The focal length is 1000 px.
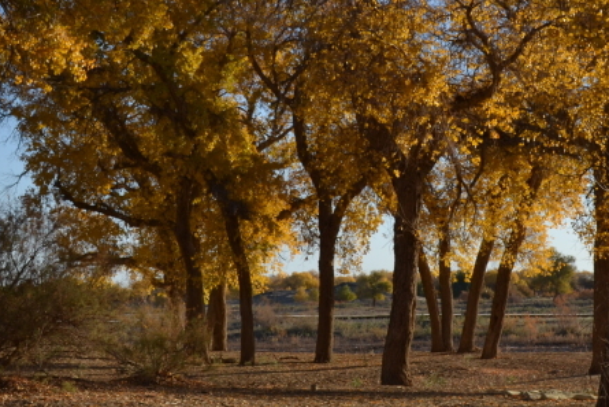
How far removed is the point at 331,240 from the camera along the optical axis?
69.5ft

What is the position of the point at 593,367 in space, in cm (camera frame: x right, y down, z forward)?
(572, 324, 1965)

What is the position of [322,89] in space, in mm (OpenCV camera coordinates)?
(276, -1731, 15107)

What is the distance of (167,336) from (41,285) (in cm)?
345

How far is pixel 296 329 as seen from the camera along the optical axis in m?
46.0

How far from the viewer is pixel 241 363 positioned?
2255 centimetres

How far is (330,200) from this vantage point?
2106 centimetres

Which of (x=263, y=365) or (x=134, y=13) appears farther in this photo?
(x=263, y=365)

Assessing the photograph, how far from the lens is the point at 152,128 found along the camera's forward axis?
21.8m

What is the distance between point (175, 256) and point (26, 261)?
11.3 meters

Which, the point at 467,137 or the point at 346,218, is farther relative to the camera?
the point at 346,218

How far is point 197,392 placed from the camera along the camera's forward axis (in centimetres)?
1573

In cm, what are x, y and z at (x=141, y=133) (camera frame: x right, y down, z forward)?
(-353, -154, 2201)

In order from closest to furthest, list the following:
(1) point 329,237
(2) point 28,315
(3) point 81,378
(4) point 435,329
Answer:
(2) point 28,315, (3) point 81,378, (1) point 329,237, (4) point 435,329

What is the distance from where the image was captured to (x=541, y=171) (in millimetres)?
18457

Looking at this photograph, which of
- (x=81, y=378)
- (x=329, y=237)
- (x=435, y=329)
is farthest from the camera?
(x=435, y=329)

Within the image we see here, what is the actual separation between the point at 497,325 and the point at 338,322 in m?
23.4

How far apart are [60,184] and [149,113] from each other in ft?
11.0

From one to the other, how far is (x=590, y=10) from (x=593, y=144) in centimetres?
198

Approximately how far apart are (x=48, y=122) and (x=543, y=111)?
12432mm

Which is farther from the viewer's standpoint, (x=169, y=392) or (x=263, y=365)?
(x=263, y=365)

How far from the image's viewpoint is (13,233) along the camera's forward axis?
1350 cm

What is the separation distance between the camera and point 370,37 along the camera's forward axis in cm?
1330
